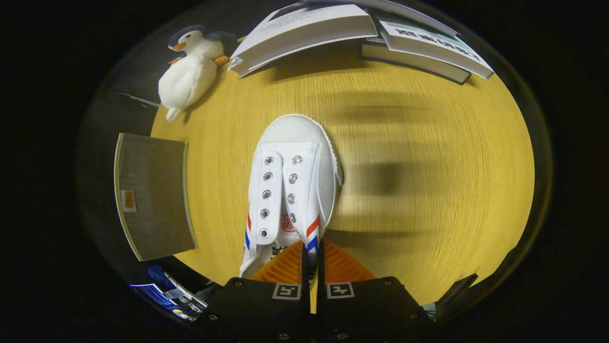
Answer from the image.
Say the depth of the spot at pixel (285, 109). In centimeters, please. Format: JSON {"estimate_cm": 19.1}
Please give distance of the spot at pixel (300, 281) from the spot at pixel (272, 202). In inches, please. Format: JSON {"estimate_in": 3.1}
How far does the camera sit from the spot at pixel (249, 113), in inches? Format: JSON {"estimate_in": 8.2}
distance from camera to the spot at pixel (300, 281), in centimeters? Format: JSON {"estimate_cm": 7.4}
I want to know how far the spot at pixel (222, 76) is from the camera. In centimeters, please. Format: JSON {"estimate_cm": 25.4}
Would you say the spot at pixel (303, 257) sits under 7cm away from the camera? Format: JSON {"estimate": false}
